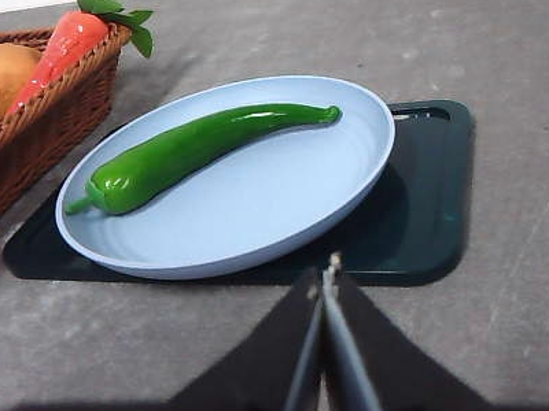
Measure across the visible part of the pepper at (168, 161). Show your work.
Actual size ≈ 15.5 cm
Edges: (66, 206), (300, 104)
Size in pixels = √((300 - 66)² + (206 - 104)²) = 255 px
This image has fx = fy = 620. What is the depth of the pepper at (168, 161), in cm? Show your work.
Depth = focal length · actual size / size in pixels = 620 · 15.5 / 255 = 37.7 cm
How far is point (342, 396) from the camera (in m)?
0.103
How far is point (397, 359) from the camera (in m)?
0.091
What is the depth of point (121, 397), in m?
0.267
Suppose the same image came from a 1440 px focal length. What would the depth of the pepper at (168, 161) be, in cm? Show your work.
Depth = focal length · actual size / size in pixels = 1440 · 15.5 / 255 = 87.5 cm
